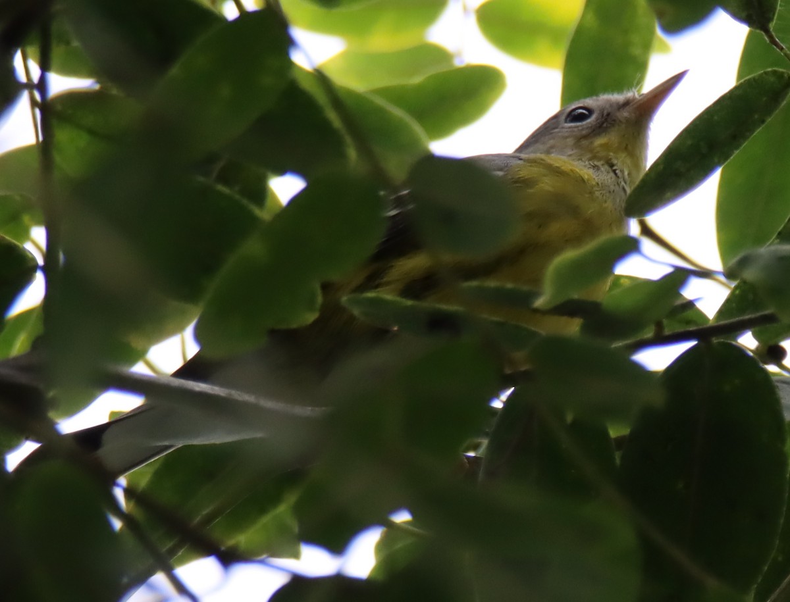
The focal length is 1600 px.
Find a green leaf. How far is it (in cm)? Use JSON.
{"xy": [436, 320], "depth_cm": 26.9}
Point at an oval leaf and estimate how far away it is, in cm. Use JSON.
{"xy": [291, 262], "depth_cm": 24.7}
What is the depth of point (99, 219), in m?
0.21
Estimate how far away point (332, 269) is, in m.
0.24
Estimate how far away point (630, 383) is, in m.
0.23
